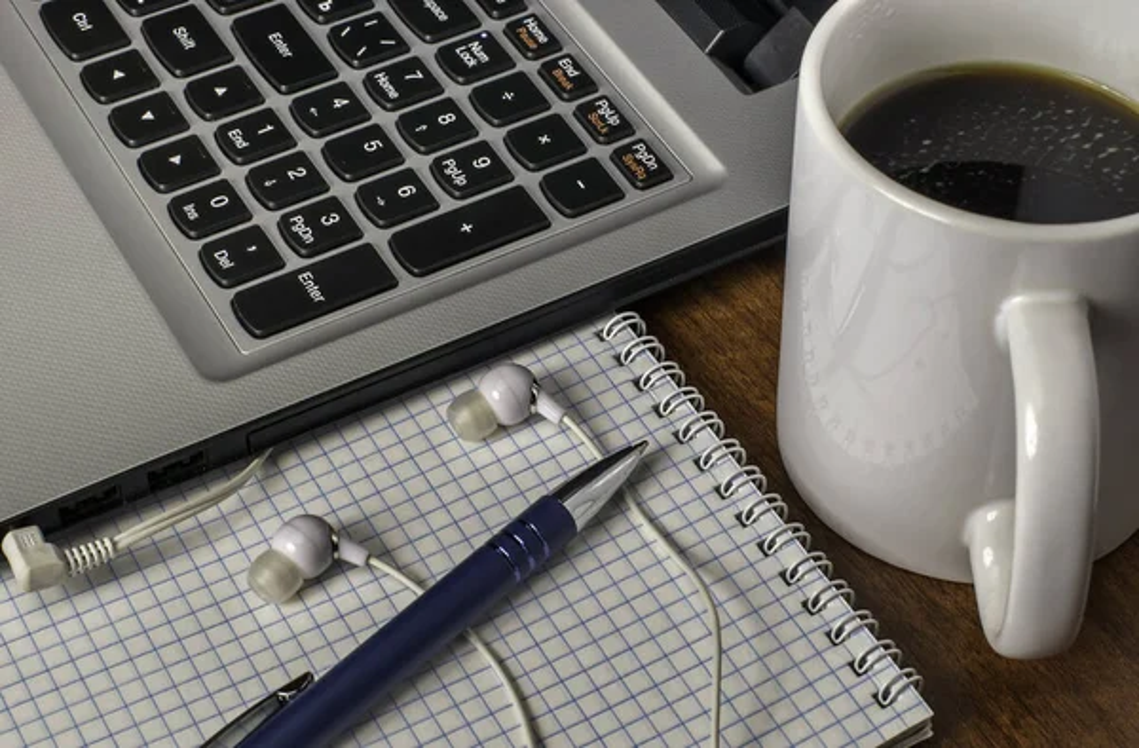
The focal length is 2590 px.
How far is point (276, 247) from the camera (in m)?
0.531
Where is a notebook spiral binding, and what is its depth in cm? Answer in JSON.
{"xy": [758, 505], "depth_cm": 51.0}
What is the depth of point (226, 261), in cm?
52.8
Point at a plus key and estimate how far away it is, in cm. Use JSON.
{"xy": [467, 232], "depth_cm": 53.4}
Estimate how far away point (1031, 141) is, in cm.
47.7
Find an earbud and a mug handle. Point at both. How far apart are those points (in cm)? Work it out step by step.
Earbud: at (300, 557), depth ~ 49.6 cm
Mug handle: at (1045, 483), depth ~ 43.5 cm
Gap in the image plane ~ 13.2 cm
Depth gap = 49.6 - 43.5 = 6.1 cm
Distance = sqrt(gap in the image plane**2 + depth gap**2) = sqrt(13.2**2 + 6.1**2) = 14.5 cm
